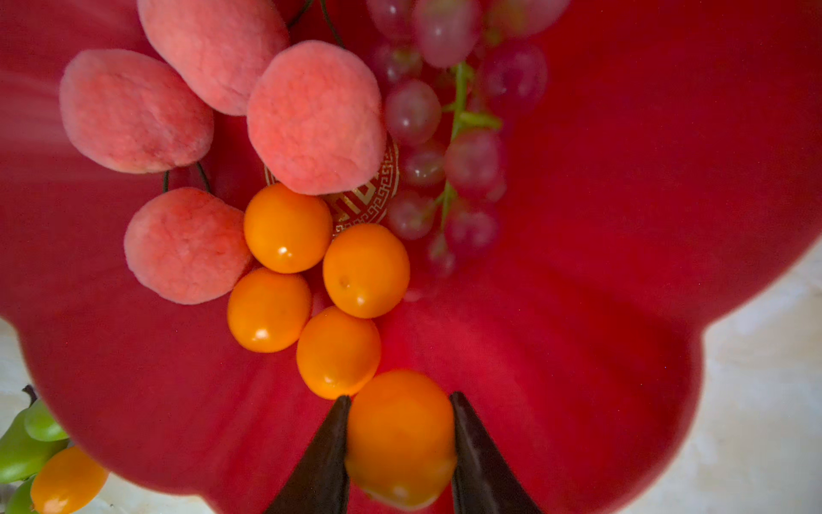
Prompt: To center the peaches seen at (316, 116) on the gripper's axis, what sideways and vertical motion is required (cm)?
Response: 2.2cm to the left, 8.2cm up

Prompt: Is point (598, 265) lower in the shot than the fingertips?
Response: no

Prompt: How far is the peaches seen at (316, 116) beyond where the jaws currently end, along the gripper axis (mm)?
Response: 23mm

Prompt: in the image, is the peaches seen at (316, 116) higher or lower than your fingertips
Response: higher

